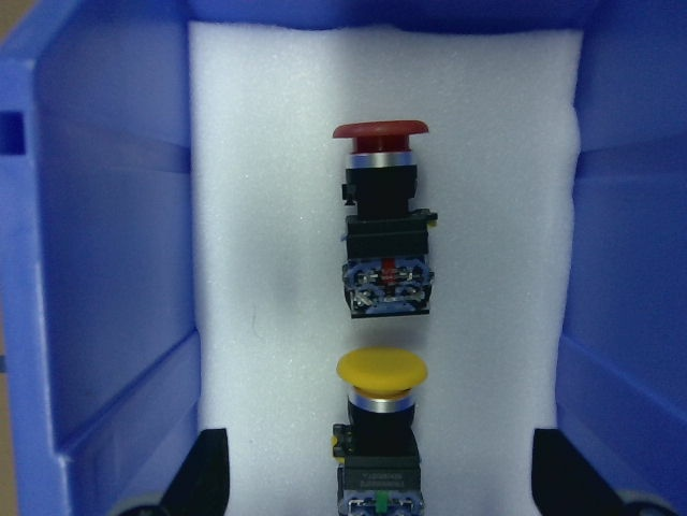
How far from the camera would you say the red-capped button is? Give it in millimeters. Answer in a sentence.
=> Its depth is about 190 mm.
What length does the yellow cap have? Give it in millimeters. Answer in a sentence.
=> It's about 37 mm long.
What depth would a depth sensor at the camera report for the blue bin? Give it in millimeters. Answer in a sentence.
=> The camera is 150 mm from the blue bin.
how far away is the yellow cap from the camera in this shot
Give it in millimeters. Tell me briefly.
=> Roughly 208 mm from the viewpoint.
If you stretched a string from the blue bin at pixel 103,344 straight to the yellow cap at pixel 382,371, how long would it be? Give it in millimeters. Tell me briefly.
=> 107 mm
